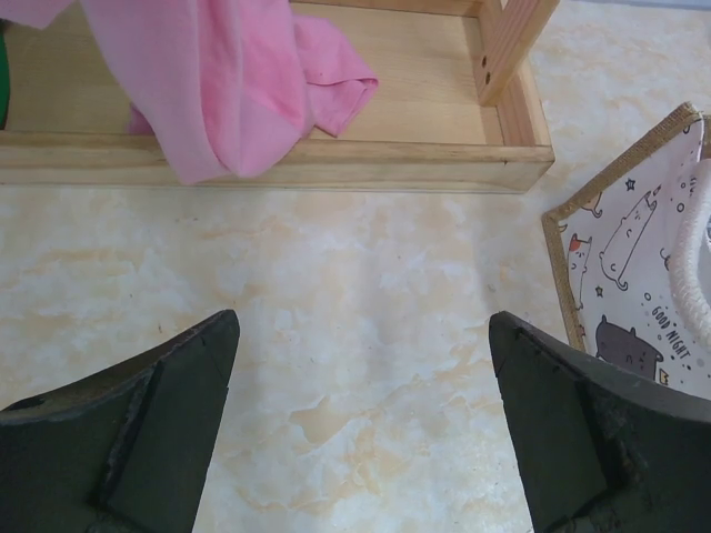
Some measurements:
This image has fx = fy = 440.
The separation between the fingertips and the canvas bag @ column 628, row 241 measures 238 millimetres.
